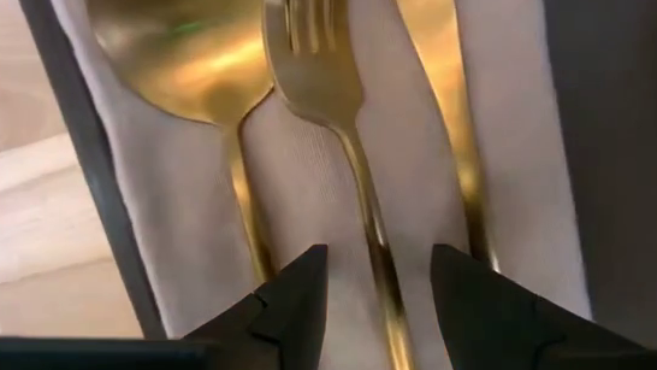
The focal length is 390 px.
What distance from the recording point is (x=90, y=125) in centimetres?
11.5

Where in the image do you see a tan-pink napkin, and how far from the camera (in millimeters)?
(305,153), 111 millimeters

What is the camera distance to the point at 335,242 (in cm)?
11.3

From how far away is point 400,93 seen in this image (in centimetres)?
10.7

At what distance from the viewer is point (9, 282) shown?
0.144 m

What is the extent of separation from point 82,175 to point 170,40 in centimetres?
6.1

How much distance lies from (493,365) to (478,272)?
0.021 metres

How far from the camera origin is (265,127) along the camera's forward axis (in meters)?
0.112

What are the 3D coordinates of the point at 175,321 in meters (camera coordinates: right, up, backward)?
(-0.048, -0.042, -0.120)

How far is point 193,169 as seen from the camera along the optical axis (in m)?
0.115

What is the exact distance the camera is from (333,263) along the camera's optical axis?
11.4 centimetres

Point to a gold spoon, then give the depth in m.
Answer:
(179, 35), 0.108 m

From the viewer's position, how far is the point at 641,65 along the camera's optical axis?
0.103 m

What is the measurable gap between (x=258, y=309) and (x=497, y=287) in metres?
0.047

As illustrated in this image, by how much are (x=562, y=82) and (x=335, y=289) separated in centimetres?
8.5

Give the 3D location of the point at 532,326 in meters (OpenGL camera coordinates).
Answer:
(0.033, -0.023, -0.062)
